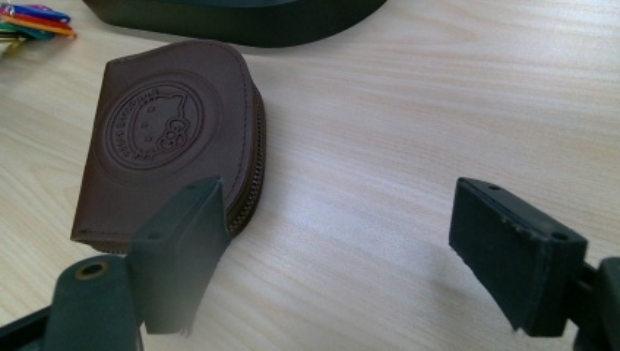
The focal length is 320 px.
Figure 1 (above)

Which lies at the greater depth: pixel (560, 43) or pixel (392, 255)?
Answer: pixel (560, 43)
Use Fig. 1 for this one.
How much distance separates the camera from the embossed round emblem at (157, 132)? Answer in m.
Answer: about 0.147 m
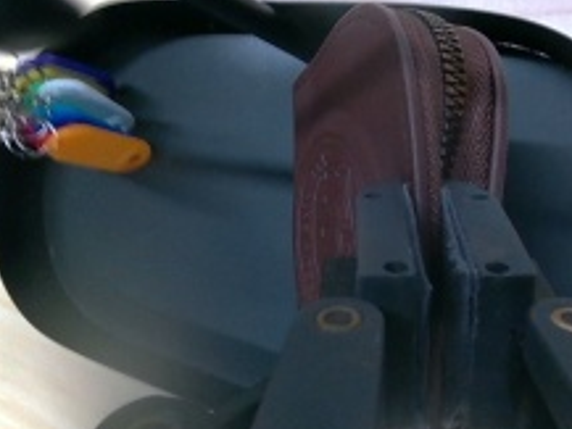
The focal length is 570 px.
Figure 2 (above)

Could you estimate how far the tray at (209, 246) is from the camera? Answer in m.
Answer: about 0.257 m
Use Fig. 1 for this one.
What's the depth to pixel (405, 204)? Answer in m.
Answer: about 0.139 m
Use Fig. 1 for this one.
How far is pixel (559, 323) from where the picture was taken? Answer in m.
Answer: about 0.068 m
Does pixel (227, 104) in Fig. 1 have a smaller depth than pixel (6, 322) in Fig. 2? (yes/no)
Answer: yes
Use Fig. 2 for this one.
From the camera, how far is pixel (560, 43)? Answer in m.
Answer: about 0.164 m
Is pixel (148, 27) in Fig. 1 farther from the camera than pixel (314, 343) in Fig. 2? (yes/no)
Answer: yes
